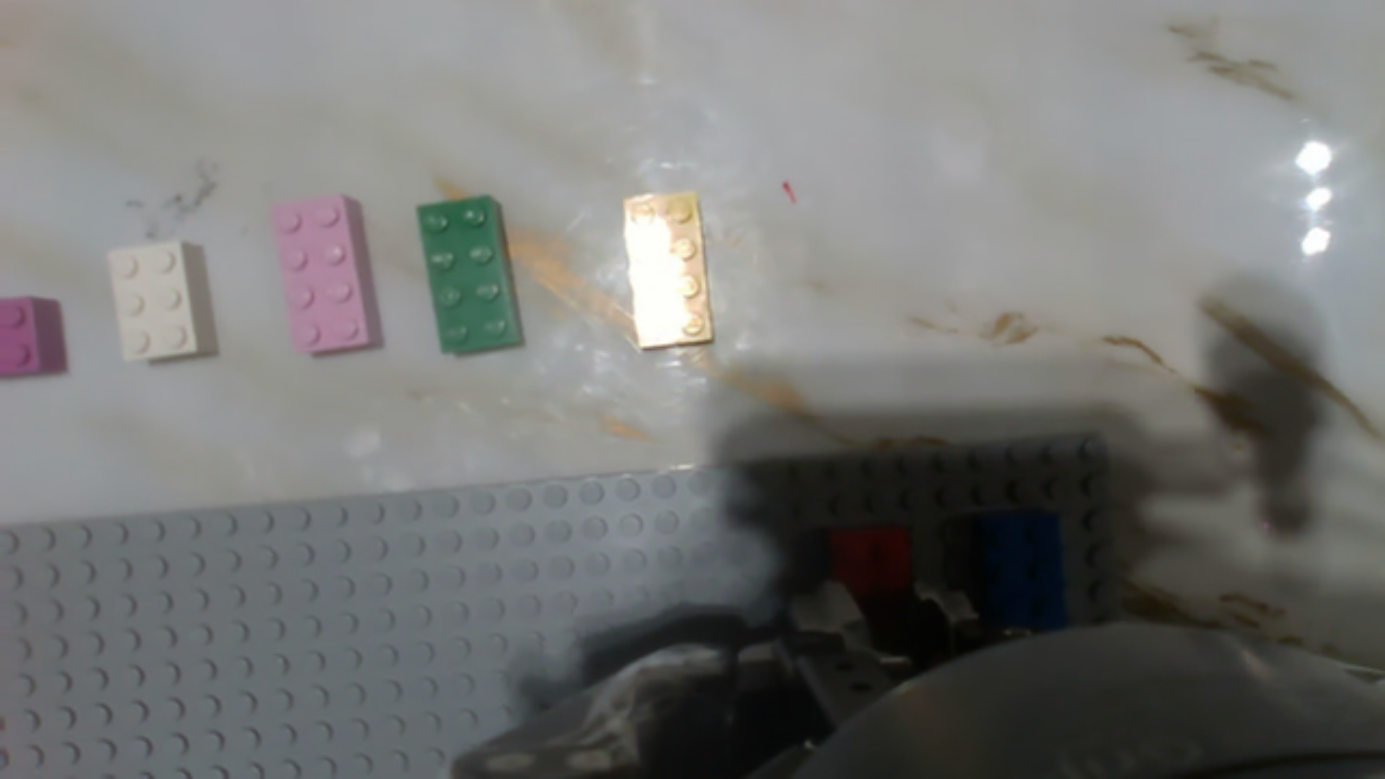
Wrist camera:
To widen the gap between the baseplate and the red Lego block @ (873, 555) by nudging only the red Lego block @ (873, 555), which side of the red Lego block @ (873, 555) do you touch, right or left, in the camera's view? left
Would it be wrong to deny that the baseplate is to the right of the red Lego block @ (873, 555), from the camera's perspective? no
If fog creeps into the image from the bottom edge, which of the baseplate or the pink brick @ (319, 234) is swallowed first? the baseplate
